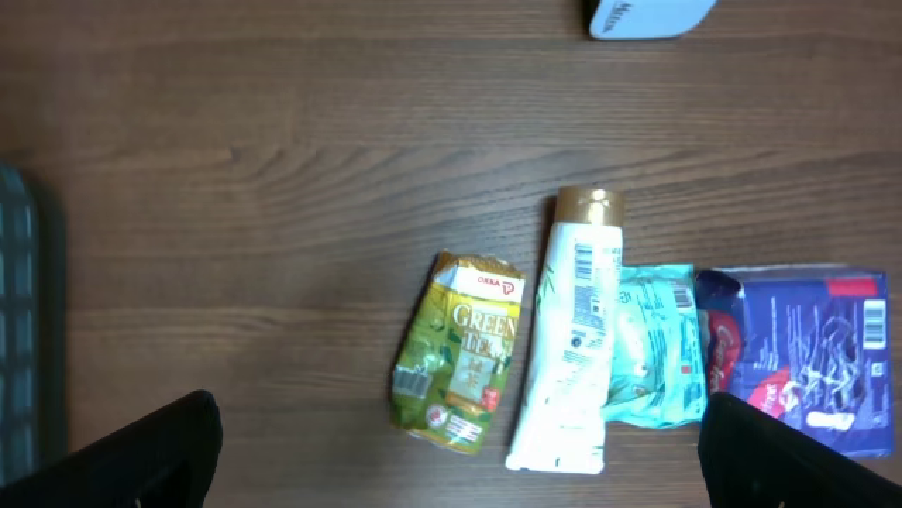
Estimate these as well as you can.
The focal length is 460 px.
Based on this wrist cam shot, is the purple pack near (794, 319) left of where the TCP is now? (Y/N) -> N
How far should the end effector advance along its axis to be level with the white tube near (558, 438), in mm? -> Ignoring sideways offset, the white tube near (558, 438) is ahead of the fingertips along the gripper's pointing direction by 168 mm.
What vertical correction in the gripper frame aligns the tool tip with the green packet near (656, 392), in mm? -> The gripper's vertical error to the green packet near (656, 392), expressed in its own frame, is 156 mm down.
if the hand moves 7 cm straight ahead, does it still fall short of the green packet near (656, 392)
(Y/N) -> Y
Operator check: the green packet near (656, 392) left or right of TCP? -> Relative to the end effector, the green packet near (656, 392) falls on the right.
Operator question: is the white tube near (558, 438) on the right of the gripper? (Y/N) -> Y
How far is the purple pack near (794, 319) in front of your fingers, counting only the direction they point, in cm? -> The along-axis distance from the fingertips to the purple pack near (794, 319) works out to 18.7 cm.
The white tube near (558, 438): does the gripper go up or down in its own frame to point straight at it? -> For pointing at the white tube near (558, 438), the required vertical shift in the tool frame is down.
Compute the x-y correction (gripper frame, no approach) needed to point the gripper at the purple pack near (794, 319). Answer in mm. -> The alignment correction needed for the purple pack near (794, 319) in the tool frame is 232 mm right and 101 mm down.
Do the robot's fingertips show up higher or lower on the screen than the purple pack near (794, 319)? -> The robot's fingertips are lower in the photo.
